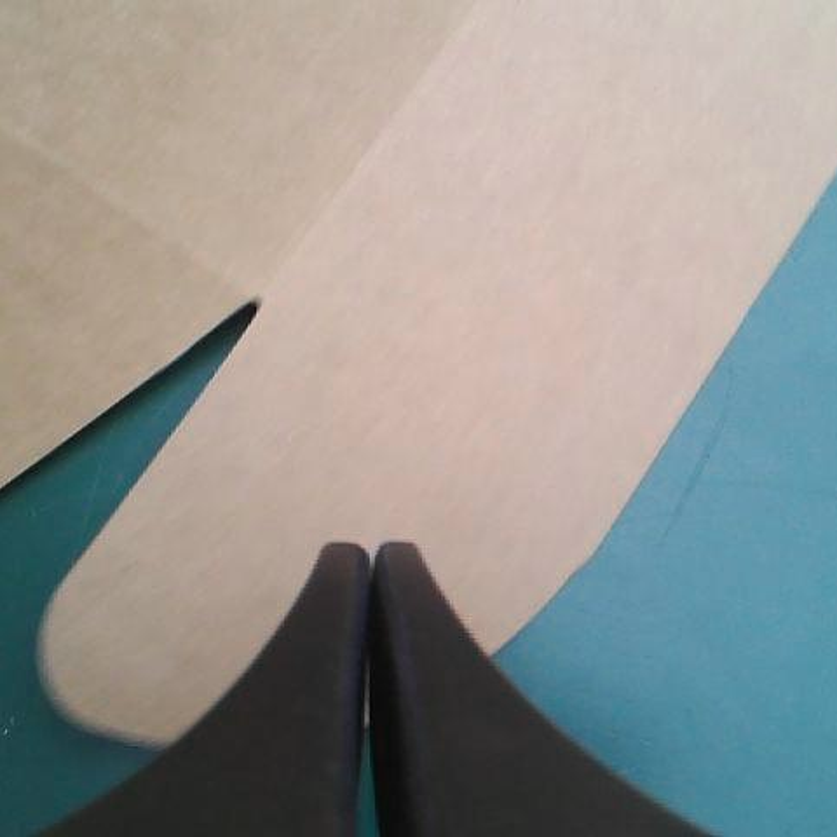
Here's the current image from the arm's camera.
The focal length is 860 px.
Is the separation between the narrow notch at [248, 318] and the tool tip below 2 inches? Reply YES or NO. NO
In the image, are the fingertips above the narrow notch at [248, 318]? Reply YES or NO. NO
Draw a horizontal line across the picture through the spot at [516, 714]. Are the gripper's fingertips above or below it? above
